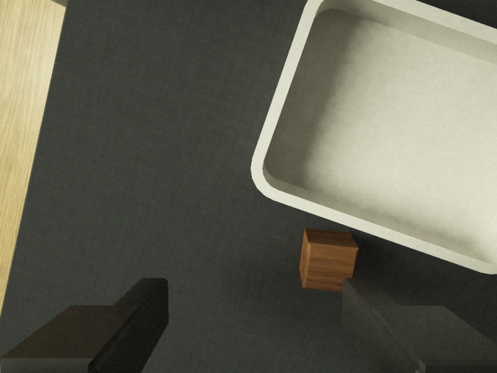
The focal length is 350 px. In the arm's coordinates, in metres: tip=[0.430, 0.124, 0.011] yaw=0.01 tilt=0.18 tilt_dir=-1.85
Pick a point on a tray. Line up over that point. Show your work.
Tray: pixel (389, 126)
Going straight down, the gripper lands at: (257, 269)
Offset right in the image ≈ 0.063 m
Offset up in the image ≈ 0.076 m
Image right, in the arm's axes = (cos(yaw), sin(yaw)) = (cos(0.01), sin(0.01)) = (1.000, 0.010)
Image up, in the arm's axes = (-sin(yaw), cos(yaw)) = (-0.010, 1.000)
Move = offset right * image right + offset up * image up = 0.063 * (1.000, 0.010) + 0.076 * (-0.010, 1.000) = (0.062, 0.077) m
New position = tip + move = (0.430, 0.124) + (0.062, 0.077) = (0.492, 0.201) m
Distance to move = sqrt(0.062^2 + 0.077^2) = 0.099 m
Already lined up (within 0.02 m)? 0.099 >= 0.02, so no
